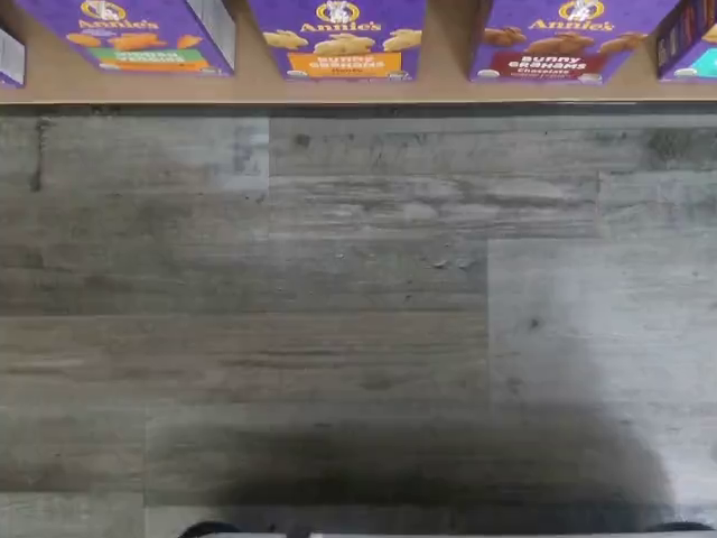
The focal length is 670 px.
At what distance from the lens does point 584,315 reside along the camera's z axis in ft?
2.473

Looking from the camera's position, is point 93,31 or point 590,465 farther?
point 590,465

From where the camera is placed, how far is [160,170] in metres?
0.776

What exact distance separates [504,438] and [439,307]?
0.528 feet

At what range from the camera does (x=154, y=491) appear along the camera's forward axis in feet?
2.485

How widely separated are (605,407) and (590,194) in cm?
23.7

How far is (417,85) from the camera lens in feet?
2.310

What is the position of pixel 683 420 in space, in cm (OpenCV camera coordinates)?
(34.6, 15.3, 74.6)

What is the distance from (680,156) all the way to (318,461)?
0.528m

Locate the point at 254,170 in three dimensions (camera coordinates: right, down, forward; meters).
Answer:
(-0.130, -0.126, 0.773)

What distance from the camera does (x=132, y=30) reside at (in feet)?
1.924

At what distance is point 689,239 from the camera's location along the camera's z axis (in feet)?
2.477

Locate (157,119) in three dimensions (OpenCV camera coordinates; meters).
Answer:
(-0.242, -0.185, 0.779)

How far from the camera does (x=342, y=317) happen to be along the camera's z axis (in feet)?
2.498

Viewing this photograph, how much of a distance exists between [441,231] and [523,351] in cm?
16.2

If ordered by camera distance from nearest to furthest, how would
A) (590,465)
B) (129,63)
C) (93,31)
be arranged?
(93,31)
(129,63)
(590,465)

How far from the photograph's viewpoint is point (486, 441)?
75.0cm

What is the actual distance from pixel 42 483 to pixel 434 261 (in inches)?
19.89

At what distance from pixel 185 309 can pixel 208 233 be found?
0.090 metres

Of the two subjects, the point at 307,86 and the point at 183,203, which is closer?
the point at 307,86

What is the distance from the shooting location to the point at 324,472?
0.753m

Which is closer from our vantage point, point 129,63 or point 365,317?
point 129,63

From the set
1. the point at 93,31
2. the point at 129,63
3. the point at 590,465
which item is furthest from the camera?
the point at 590,465
